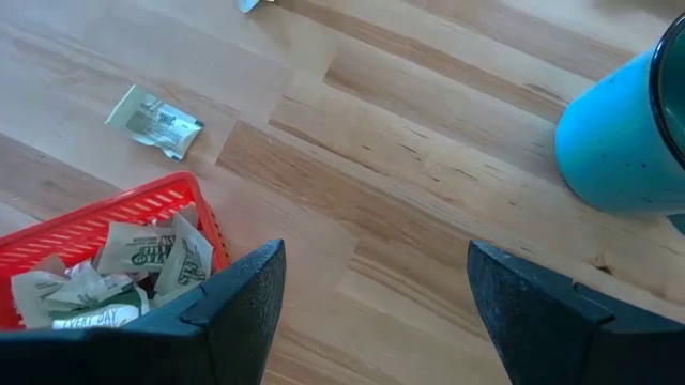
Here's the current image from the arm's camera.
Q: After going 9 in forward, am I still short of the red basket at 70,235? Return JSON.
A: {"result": false}
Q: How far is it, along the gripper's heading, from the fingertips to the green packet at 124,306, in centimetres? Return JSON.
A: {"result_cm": 6.8}
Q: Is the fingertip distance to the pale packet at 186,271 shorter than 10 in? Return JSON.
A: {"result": true}
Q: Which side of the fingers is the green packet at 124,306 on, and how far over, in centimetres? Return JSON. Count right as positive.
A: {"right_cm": -14.0}
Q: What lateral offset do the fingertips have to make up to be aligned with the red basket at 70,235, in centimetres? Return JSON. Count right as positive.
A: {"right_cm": -17.8}
